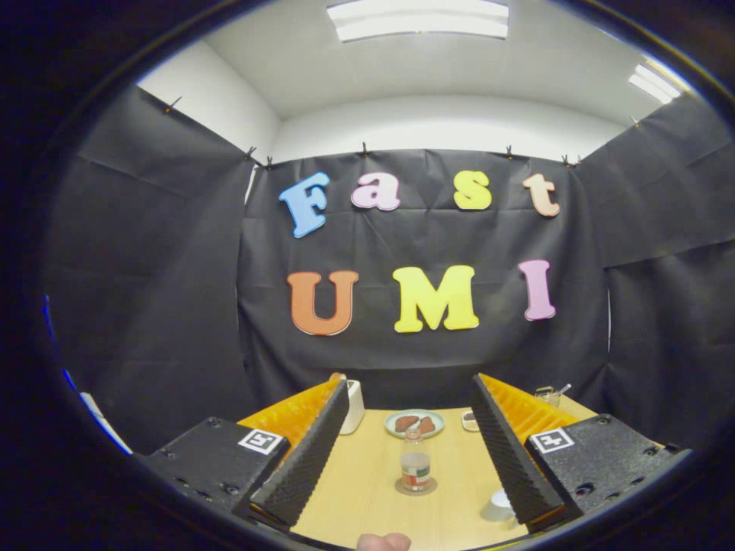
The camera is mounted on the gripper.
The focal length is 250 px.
Operator: Which is the closer of the two, the plate at (390, 427) or pixel (324, 270)?
Robot: plate at (390, 427)
Operator: please estimate depth for pixel (280, 246)
Use cm. Digits only.
Robot: 114.5
Operator: Give the depth of pixel (295, 124) relative to the camera. Use cm. Digits only.
Robot: 177.6
Operator: What's the z-distance of pixel (529, 146) from the camera (cm)? Digits only.
Robot: 127.0
Operator: Say how far pixel (324, 270) is from the plate at (390, 427). Use cm. Digits only.
Robot: 75.1
Operator: Give me the range from the camera to pixel (357, 217). Use cm. Digits only.
Robot: 111.1
Operator: Give the depth of pixel (279, 244) relative to the camera. Use cm. Digits only.
Robot: 114.8
